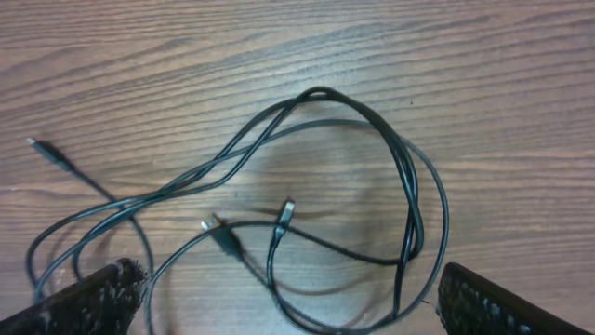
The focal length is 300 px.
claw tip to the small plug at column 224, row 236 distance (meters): 0.189
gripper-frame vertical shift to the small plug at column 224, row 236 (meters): down 0.099
